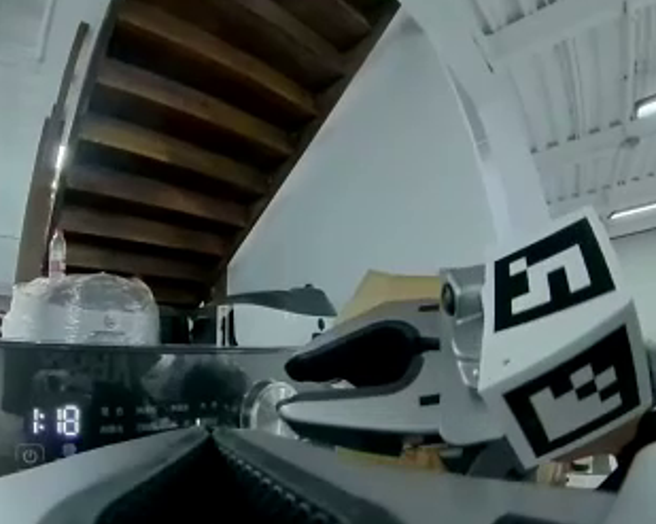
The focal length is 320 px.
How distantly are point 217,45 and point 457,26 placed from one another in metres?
1.27

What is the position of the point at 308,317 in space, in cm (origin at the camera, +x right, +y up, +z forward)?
(-7.5, -23.4, 137.8)

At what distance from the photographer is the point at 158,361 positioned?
8.09 inches

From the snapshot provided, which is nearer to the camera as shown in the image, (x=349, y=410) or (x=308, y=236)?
(x=349, y=410)

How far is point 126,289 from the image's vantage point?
3.149 ft

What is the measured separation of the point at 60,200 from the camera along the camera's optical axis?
117.1cm

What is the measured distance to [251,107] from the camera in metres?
1.63

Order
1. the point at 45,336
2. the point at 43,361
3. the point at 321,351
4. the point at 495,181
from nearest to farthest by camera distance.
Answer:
the point at 43,361 < the point at 321,351 < the point at 45,336 < the point at 495,181

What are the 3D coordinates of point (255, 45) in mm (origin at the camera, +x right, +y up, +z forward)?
(-277, 1062, 1391)

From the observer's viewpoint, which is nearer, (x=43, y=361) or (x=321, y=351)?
(x=43, y=361)

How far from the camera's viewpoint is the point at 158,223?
1.78 m

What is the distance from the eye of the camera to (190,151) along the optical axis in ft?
5.10

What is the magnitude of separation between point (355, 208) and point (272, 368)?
1.53m

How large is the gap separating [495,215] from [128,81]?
1.65 metres

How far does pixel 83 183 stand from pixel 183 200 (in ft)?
1.94

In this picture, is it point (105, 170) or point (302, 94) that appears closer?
point (105, 170)

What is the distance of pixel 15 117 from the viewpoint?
1.50 m

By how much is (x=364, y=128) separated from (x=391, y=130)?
0.543 ft

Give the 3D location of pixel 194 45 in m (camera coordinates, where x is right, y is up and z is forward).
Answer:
(-0.504, 0.960, 1.162)

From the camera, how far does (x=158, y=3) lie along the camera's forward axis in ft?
3.31

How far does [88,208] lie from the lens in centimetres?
142.5

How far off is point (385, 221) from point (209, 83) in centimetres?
109.9

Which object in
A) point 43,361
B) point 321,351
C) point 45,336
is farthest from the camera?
point 45,336
